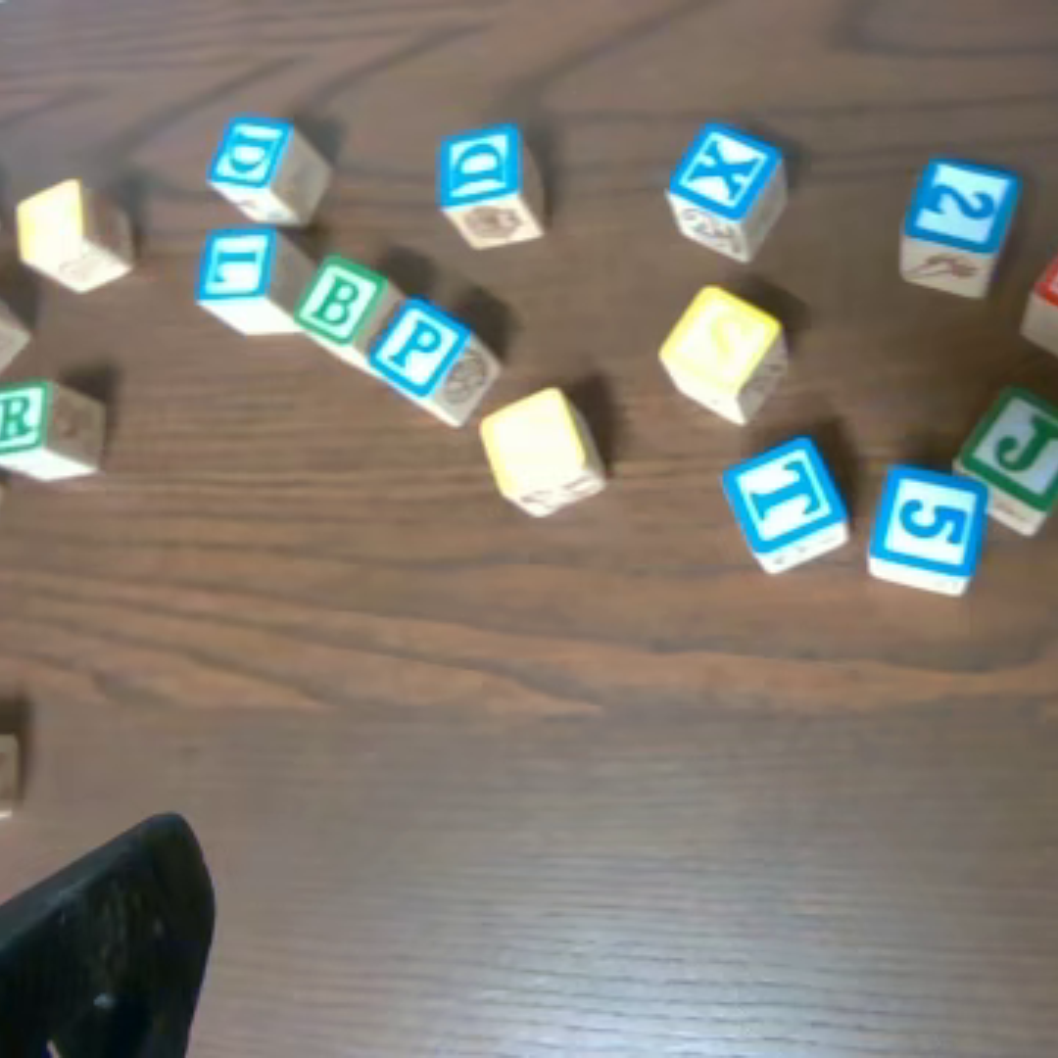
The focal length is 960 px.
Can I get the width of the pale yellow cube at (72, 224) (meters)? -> ~0.044 meters
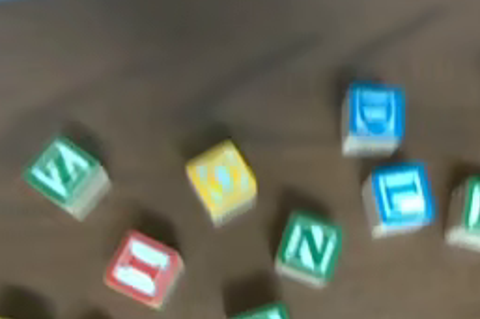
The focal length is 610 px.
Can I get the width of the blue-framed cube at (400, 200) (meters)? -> ~0.037 meters
